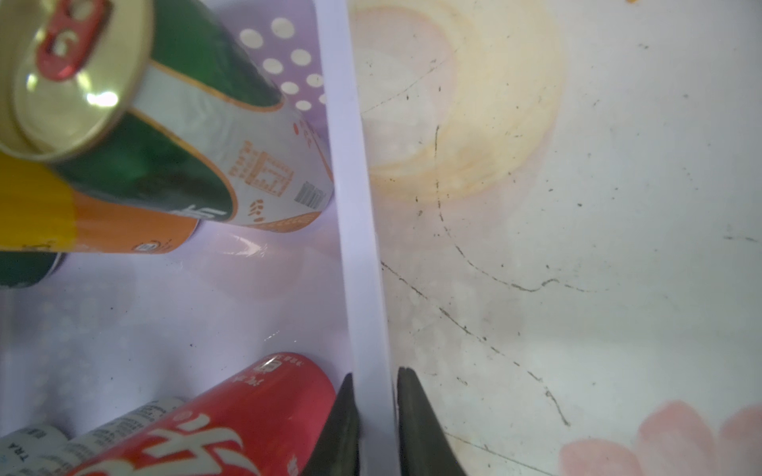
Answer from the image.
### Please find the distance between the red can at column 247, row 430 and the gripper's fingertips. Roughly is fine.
0.06 m

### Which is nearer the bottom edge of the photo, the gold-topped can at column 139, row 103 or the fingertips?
the fingertips

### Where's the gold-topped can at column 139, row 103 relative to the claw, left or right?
left

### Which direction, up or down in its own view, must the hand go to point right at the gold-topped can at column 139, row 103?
up

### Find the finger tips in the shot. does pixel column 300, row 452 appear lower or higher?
lower

